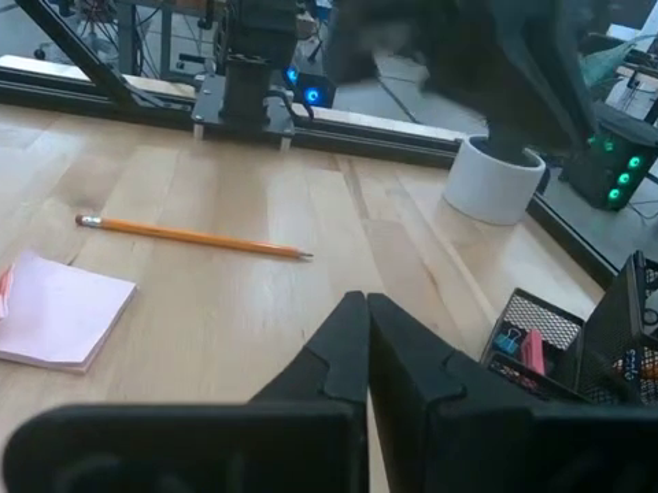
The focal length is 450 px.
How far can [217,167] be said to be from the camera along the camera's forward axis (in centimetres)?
48.2

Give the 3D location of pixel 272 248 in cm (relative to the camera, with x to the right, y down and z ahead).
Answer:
(-4.8, 0.2, 37.3)

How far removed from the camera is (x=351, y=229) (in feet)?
1.432

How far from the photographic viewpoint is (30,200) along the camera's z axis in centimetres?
36.1

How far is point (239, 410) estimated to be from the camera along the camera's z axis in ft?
0.117

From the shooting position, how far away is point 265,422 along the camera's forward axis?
0.035m

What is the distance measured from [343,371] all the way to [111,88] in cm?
55.3

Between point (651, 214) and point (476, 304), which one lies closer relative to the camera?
point (476, 304)

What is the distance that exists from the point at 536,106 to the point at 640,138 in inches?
129.46

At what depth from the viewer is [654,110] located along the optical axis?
3.167m

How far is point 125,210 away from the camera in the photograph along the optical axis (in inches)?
14.95

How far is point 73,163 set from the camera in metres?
0.426

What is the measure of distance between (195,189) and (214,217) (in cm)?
5.1

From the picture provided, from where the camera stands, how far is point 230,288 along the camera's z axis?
32.8 centimetres

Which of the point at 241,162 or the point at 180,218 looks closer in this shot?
the point at 180,218

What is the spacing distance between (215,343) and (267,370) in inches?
1.51

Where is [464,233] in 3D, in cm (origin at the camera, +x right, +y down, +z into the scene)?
(14.5, -1.4, 48.0)

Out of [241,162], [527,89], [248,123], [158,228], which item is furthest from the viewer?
[248,123]

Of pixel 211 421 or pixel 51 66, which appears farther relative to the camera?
pixel 51 66

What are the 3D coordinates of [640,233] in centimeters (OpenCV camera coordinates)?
(198.1, -8.3, 282.3)

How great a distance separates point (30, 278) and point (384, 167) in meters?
0.425

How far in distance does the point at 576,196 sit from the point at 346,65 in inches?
135.07

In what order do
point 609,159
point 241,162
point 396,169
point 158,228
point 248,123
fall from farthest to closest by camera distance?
point 609,159
point 396,169
point 248,123
point 241,162
point 158,228
